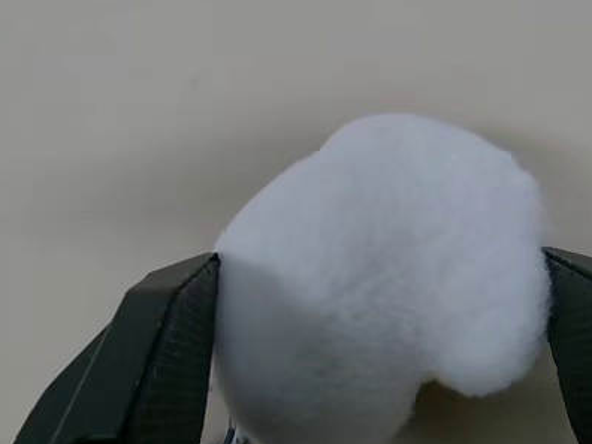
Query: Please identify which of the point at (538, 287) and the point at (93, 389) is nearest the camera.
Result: The point at (93, 389).
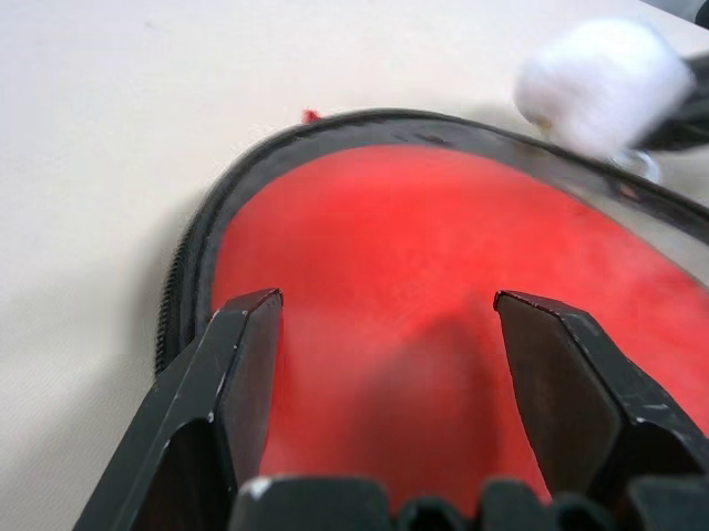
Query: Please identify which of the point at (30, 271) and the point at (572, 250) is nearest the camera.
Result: The point at (30, 271).
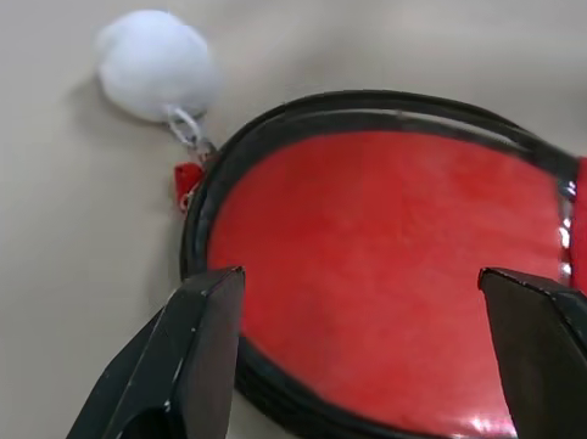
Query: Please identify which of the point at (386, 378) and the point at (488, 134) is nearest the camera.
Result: The point at (386, 378).
